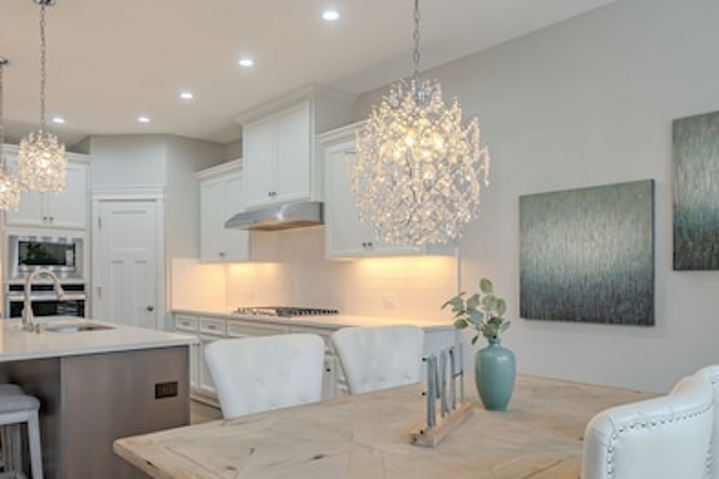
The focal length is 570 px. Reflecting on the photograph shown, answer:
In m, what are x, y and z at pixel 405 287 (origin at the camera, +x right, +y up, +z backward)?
(0.34, -0.38, -4.33)

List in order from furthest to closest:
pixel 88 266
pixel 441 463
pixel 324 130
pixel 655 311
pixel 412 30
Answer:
pixel 88 266 > pixel 324 130 > pixel 412 30 > pixel 655 311 > pixel 441 463

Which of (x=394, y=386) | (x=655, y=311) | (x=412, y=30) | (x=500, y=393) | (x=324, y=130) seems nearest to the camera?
(x=500, y=393)

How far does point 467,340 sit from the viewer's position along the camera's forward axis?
380cm

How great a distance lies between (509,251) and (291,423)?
7.71 feet

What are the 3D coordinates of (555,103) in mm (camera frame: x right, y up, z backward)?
(1170, 808, -3523)

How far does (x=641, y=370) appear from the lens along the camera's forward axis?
3068 millimetres

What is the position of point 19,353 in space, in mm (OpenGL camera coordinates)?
(-1505, -508, -2424)

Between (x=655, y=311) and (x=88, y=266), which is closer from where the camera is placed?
(x=655, y=311)

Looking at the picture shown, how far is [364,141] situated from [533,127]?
1634 mm

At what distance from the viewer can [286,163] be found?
482 centimetres

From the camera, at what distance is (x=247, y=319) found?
4.72 metres

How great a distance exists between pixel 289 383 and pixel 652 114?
2369 mm

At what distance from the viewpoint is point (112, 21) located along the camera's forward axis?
3.37m

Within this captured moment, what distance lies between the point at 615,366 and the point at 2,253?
212 inches

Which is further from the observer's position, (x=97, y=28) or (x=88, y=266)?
(x=88, y=266)

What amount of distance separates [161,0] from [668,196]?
2.88 m

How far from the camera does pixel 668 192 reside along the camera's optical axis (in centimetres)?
302

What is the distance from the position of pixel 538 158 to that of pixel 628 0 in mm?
935

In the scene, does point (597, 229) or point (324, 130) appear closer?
point (597, 229)

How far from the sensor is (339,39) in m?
3.69

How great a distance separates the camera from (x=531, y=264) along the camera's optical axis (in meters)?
3.53

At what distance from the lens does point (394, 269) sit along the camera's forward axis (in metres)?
4.43
